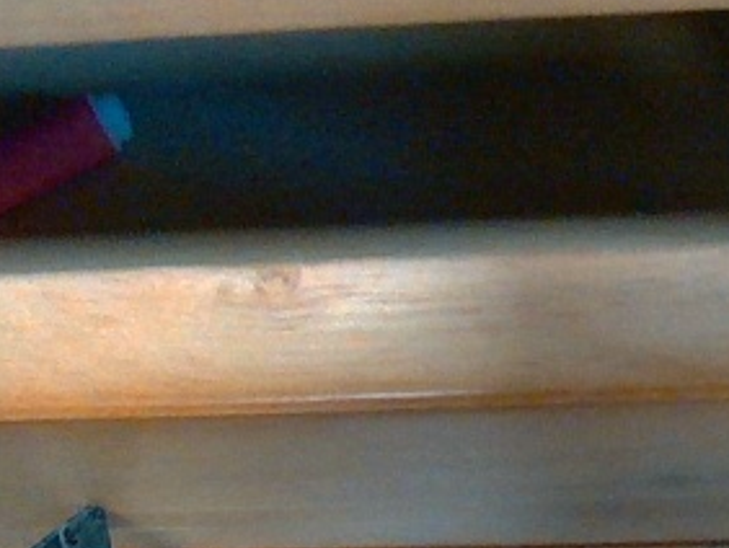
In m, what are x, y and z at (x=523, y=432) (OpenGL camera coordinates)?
(0.012, -0.012, -0.079)

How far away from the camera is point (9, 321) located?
82mm

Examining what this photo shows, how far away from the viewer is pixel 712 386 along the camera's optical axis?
7.5 centimetres

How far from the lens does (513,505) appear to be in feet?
0.299

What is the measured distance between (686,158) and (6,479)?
15.6cm

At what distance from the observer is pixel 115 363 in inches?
3.22

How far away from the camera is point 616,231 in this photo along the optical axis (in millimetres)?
200

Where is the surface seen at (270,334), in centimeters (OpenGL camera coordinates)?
(-0.7, -0.5, -7.8)

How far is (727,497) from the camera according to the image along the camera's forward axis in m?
0.090

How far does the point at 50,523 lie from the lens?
101 millimetres

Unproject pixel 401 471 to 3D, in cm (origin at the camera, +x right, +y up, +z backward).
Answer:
(0.3, -1.7, -8.7)

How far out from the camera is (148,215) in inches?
8.58

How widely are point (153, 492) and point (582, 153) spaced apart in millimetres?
141

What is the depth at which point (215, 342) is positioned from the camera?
79 mm

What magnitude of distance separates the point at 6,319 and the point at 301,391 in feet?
0.078
